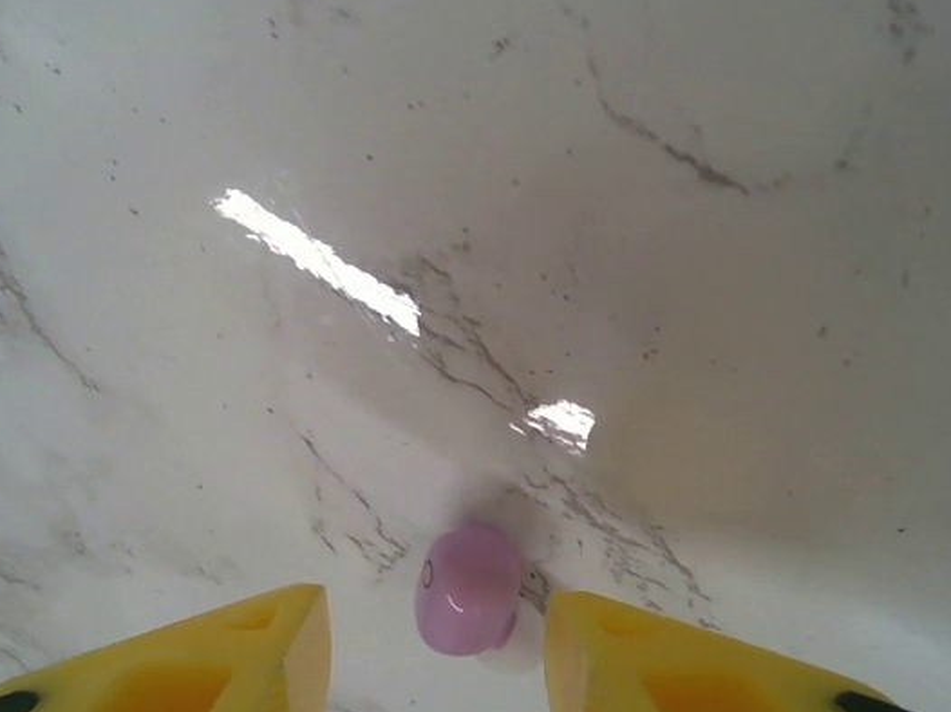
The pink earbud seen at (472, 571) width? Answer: Close to 1.5 cm.
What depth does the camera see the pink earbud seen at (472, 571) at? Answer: The pink earbud seen at (472, 571) sits about 10.3 cm away.
